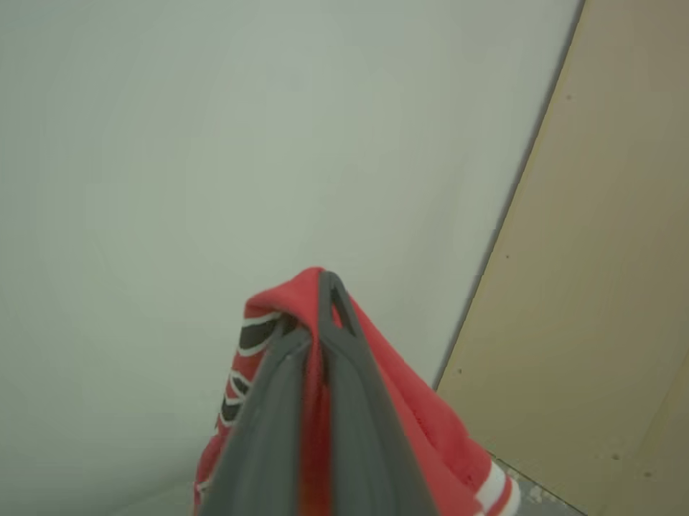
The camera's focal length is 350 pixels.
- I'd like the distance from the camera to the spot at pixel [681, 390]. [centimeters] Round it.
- It's about 77 cm away.
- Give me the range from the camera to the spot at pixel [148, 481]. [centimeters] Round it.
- Its depth is about 46 cm.
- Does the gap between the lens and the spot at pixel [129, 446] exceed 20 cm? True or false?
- True.
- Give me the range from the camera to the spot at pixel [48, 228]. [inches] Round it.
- 12 in from the camera.
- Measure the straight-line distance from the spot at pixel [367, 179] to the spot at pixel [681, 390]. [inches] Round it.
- It comes to 33 in.
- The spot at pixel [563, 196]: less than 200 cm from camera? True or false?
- True.
